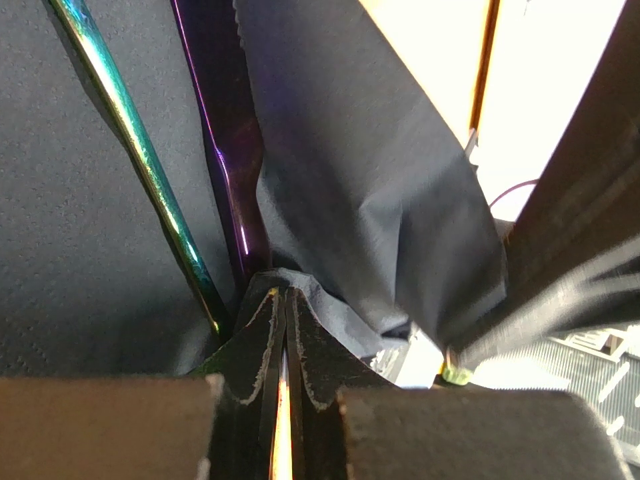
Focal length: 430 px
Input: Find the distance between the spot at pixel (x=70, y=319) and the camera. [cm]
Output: 8.7 centimetres
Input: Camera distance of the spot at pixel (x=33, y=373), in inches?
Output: 3.3 inches
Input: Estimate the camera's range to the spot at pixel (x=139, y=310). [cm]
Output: 10.5 centimetres
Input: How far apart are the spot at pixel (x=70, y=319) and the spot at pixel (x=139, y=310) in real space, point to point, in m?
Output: 0.019 metres
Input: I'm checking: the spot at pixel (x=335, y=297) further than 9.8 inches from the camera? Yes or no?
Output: no
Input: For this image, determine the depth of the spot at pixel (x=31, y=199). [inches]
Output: 2.9 inches
